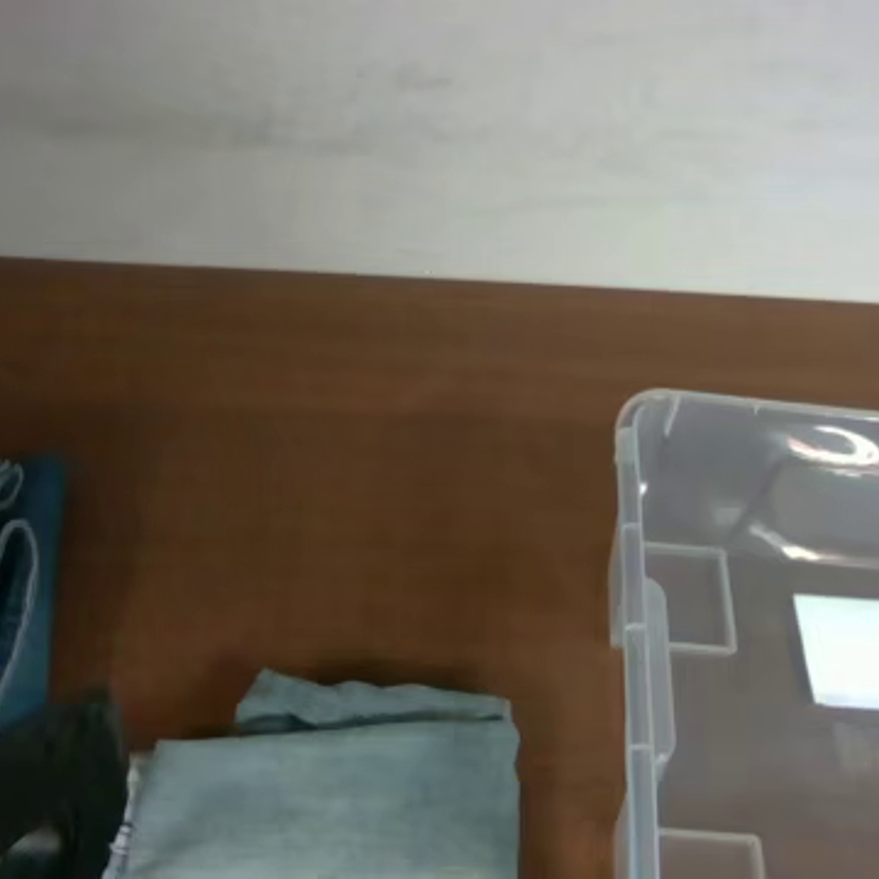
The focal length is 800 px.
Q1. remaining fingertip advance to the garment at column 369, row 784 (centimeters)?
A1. 19.0

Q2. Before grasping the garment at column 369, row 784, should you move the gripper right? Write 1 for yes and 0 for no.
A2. 0

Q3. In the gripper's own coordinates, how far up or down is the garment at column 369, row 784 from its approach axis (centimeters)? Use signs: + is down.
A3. +23.5

